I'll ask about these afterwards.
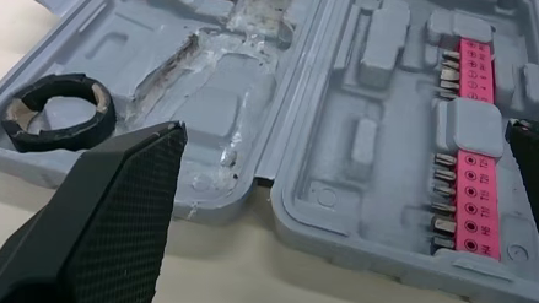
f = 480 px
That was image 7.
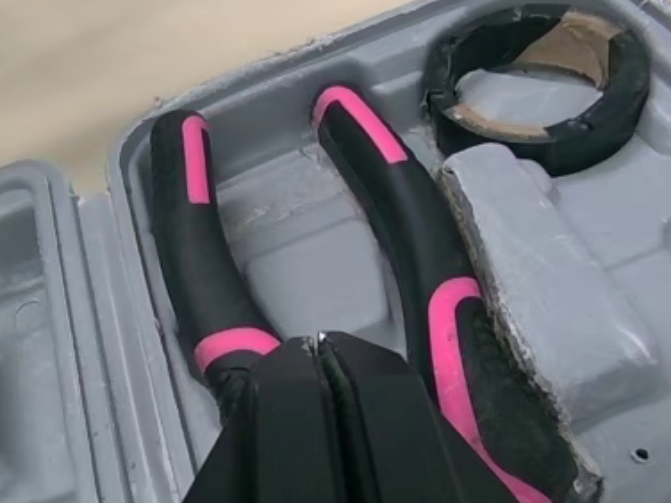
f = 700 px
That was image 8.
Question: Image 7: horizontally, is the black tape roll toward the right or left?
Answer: left

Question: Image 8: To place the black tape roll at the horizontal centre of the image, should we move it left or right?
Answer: left

